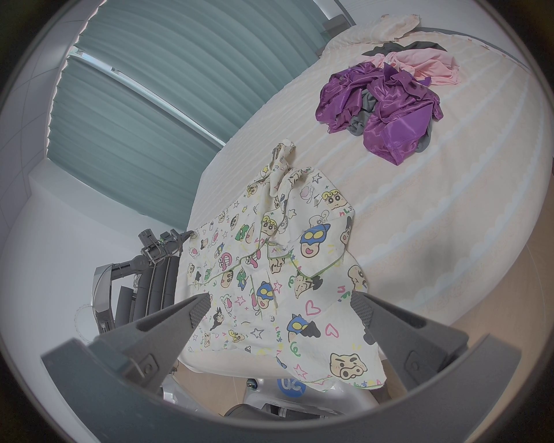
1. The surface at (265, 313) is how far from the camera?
about 239 millimeters
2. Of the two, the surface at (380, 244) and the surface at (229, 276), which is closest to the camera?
the surface at (380, 244)
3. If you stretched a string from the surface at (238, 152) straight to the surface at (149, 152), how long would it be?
about 1391 millimeters
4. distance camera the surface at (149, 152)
about 1295 millimeters
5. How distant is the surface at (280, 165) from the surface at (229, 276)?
about 311 millimeters
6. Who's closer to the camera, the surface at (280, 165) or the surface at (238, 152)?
the surface at (280, 165)
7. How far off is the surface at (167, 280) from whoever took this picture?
about 1661 millimeters
